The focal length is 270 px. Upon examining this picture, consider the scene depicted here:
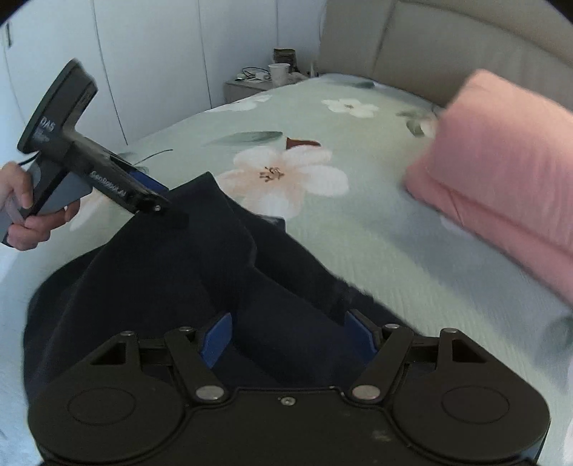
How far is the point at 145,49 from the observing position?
0.741 m

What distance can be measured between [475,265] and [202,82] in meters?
1.261

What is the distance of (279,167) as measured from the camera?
0.387 meters

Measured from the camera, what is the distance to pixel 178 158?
412 mm

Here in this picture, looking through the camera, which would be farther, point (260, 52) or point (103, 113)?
point (260, 52)

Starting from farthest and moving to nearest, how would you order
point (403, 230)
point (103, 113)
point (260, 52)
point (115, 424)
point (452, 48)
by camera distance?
point (260, 52)
point (103, 113)
point (452, 48)
point (403, 230)
point (115, 424)

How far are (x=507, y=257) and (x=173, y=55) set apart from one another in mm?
1288

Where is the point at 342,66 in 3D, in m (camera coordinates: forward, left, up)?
(0.768, -0.185, 0.638)

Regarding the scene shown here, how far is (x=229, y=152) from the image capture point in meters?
0.419

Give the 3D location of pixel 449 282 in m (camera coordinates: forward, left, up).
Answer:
(0.258, -0.178, -0.038)

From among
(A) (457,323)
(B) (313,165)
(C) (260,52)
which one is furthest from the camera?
(C) (260,52)

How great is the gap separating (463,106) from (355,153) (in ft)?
0.692

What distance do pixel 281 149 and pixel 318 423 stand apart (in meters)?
0.428

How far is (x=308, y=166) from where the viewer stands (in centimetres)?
39.1

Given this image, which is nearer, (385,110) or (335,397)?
(335,397)

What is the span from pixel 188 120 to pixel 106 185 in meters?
0.480

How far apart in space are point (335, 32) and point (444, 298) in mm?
940

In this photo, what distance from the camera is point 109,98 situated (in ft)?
2.510

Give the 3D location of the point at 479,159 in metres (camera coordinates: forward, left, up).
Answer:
(0.240, -0.220, 0.103)

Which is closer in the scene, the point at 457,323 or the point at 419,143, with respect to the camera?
the point at 457,323

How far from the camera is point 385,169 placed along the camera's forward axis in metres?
0.396

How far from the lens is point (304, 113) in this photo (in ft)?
1.745

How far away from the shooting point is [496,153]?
224 mm
